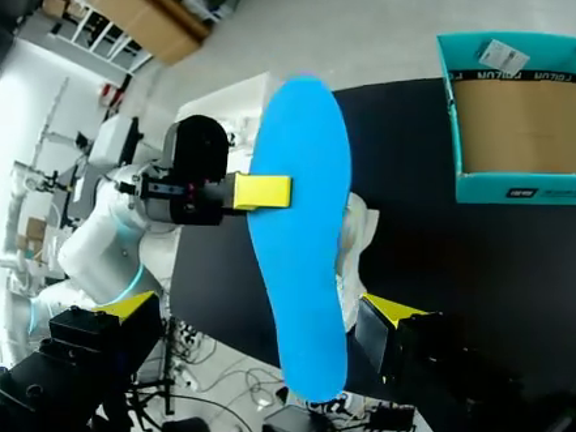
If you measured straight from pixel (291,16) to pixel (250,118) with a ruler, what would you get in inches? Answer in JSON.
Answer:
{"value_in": 78.7}
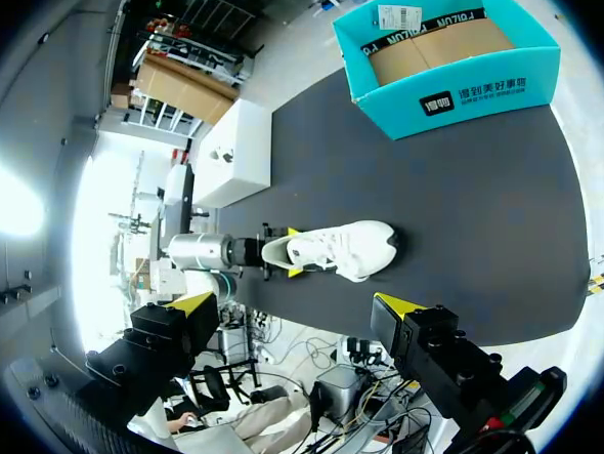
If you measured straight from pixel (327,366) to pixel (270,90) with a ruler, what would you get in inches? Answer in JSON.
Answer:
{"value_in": 113.2}
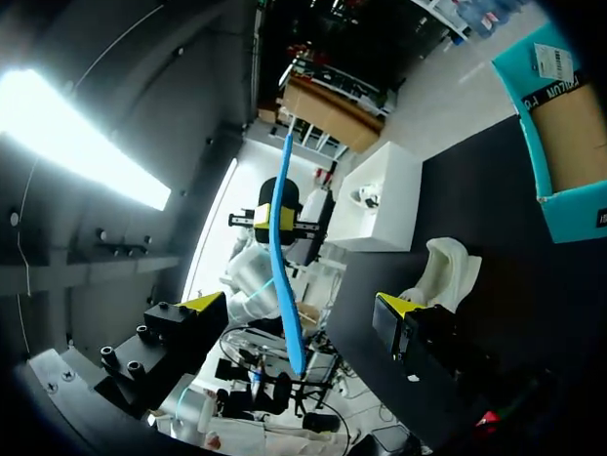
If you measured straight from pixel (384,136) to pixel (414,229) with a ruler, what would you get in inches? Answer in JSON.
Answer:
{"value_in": 112.8}
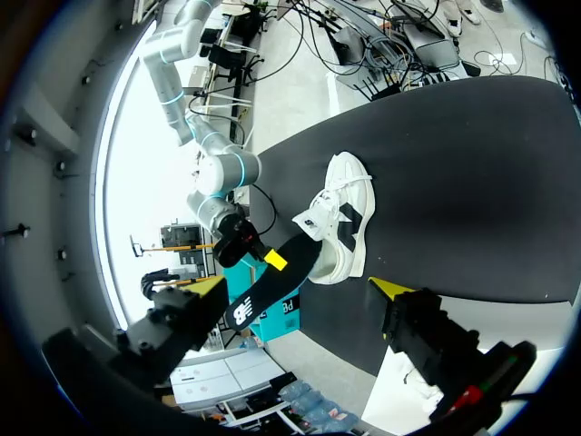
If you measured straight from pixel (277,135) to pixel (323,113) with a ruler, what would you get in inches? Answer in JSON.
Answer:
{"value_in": 30.5}
